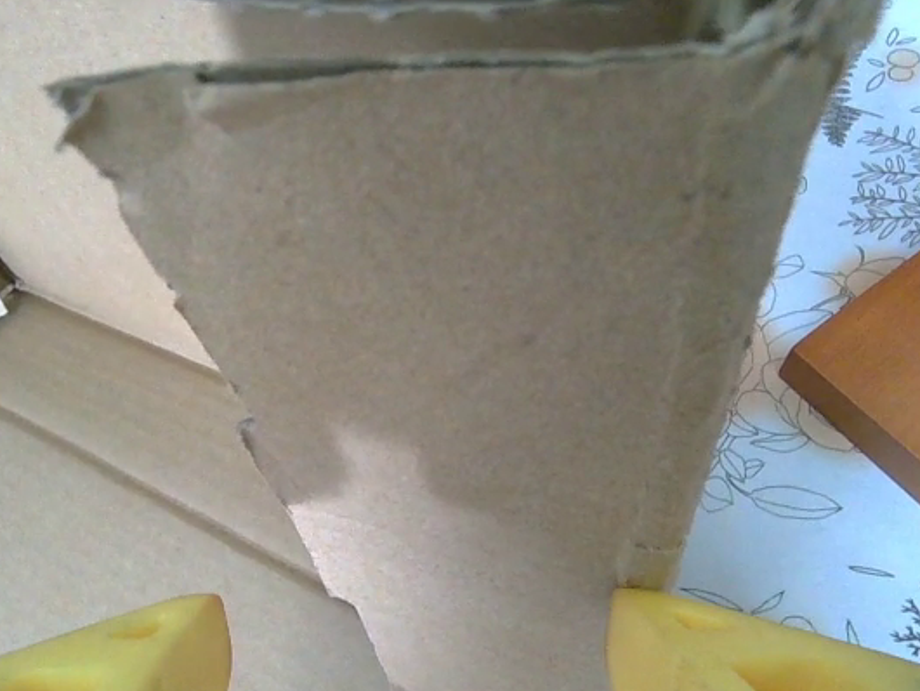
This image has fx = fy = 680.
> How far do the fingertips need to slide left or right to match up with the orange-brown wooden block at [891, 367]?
118 millimeters right.
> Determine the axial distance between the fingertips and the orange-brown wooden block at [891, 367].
78 millimeters.
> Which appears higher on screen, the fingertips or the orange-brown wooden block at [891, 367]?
The orange-brown wooden block at [891, 367].
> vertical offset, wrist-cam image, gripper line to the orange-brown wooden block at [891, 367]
2 millimeters up.
